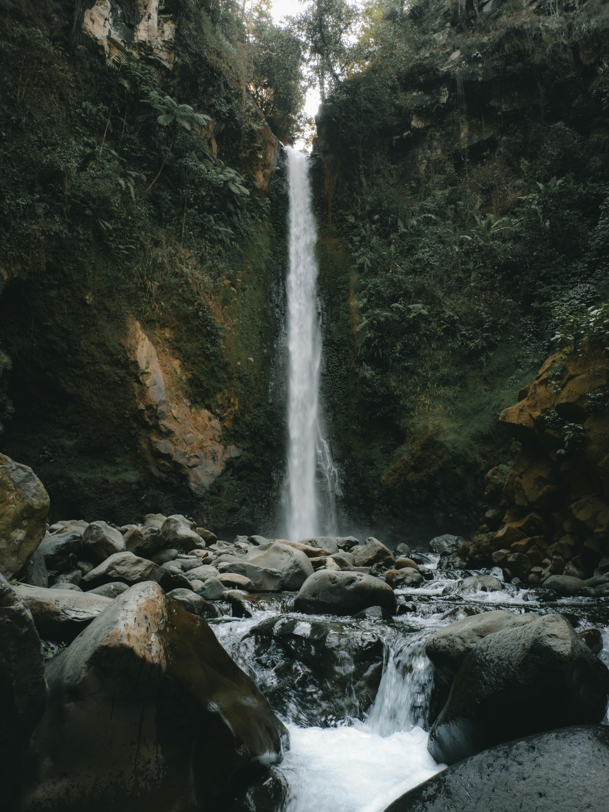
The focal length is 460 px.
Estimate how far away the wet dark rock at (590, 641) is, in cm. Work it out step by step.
Edge pixels: (580, 631), (598, 653)
Actual size ≈ 24.6 cm
Size in the image = √((598 - 580)² + (653 - 631)²) = 28 px
Depth = focal length × actual size / size in the image = 460 × 24.6 / 28 = 404.1 cm
